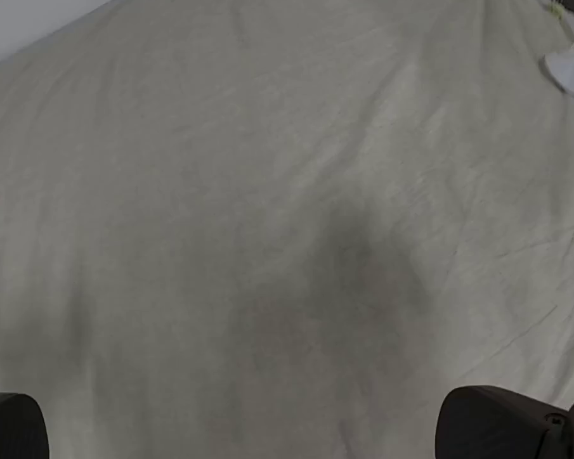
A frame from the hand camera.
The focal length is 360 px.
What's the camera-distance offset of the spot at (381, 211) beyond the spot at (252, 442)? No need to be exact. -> Approximately 7 centimetres.
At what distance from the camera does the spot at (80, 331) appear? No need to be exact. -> About 30 centimetres.
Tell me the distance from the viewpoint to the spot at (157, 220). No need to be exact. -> It's about 35 centimetres away.
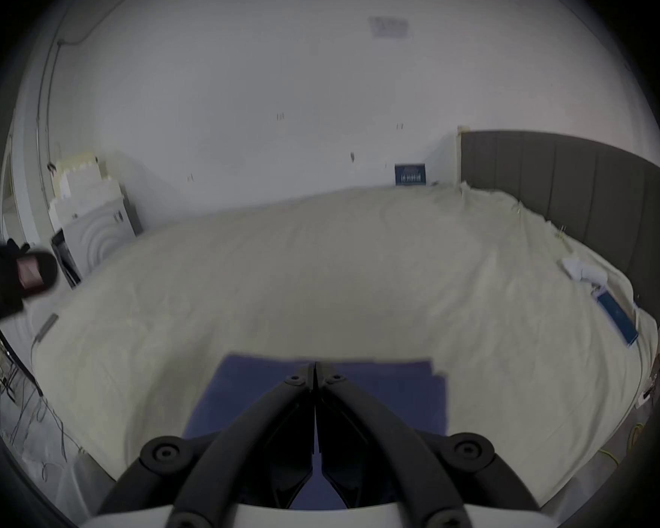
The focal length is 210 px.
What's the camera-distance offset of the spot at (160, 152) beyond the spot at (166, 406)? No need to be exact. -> Approximately 79 centimetres.
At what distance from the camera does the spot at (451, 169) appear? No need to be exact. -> About 101 centimetres.
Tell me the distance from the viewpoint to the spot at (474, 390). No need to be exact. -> It's about 16 centimetres away.
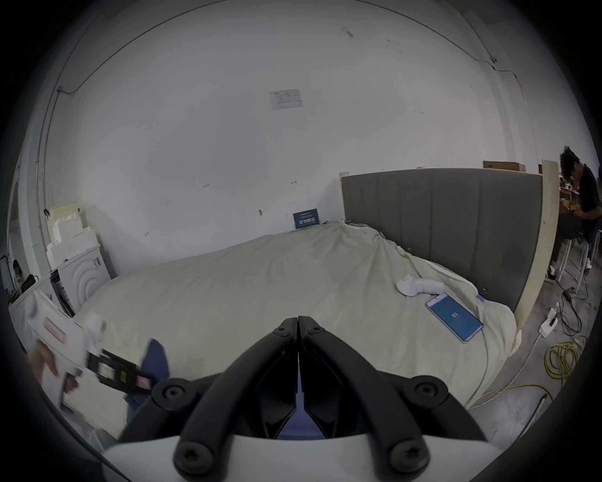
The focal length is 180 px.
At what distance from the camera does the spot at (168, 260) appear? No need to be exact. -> About 117 centimetres.
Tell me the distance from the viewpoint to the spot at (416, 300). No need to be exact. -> It's about 37 centimetres away.
